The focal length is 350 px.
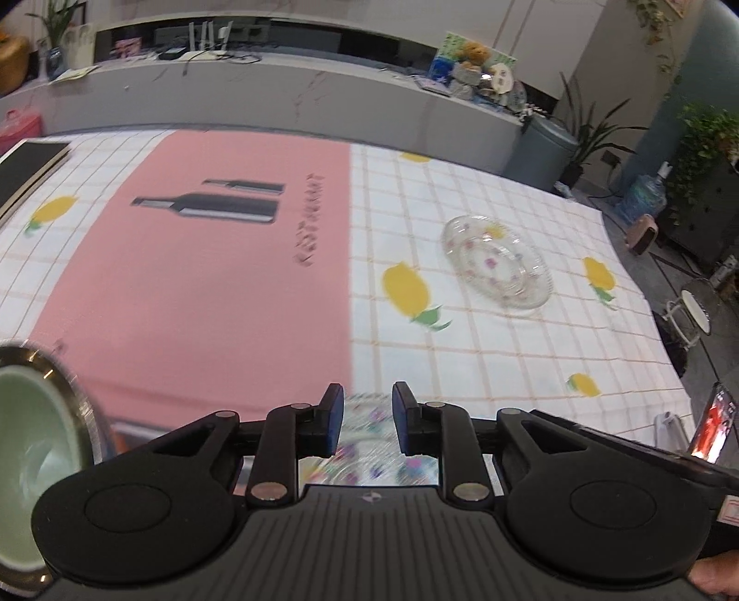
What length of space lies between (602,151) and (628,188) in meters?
0.37

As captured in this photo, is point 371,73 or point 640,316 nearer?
point 640,316

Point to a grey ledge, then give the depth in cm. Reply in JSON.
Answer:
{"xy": [287, 97], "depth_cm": 118.4}

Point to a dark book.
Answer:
[23, 167]

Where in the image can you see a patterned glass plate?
[365,439]

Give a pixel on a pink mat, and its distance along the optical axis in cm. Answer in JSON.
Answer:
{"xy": [194, 278], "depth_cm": 26.9}

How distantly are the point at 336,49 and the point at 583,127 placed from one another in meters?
1.28

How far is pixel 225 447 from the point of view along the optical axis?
7.6cm

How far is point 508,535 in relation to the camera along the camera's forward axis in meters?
0.05

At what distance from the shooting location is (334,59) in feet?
4.17

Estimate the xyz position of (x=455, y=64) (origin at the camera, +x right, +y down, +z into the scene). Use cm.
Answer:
(38.5, -110.8, 124.4)

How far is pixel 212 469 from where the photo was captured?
65 millimetres

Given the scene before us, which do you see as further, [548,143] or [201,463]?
[548,143]

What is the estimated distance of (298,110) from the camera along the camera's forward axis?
48.73 inches

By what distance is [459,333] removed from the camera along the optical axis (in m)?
0.31

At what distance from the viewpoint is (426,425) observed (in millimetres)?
101

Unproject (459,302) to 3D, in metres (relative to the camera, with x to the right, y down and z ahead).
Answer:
(0.088, -0.007, 0.332)

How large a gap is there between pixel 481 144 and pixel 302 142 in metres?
1.23

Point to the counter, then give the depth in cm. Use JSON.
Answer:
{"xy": [485, 352], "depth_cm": 30.1}

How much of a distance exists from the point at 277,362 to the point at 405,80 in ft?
4.86

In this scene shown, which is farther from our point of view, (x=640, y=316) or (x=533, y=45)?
(x=533, y=45)

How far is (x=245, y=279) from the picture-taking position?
0.28m
